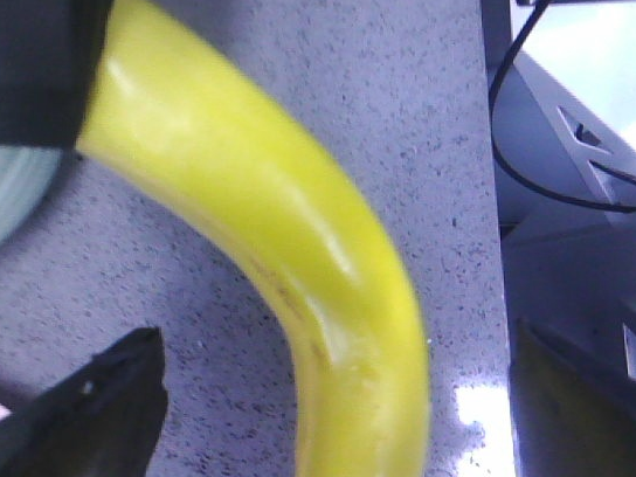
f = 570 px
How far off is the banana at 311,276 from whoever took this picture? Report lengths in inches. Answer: Around 5.6 inches.
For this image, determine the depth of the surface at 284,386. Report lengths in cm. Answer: Around 27.5 centimetres.
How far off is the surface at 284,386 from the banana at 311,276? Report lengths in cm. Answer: Around 14.6 centimetres.
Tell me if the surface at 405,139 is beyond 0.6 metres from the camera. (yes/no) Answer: No.
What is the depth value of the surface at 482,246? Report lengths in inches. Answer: Around 11.1 inches.
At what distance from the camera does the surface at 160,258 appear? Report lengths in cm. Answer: Around 29.5 centimetres.
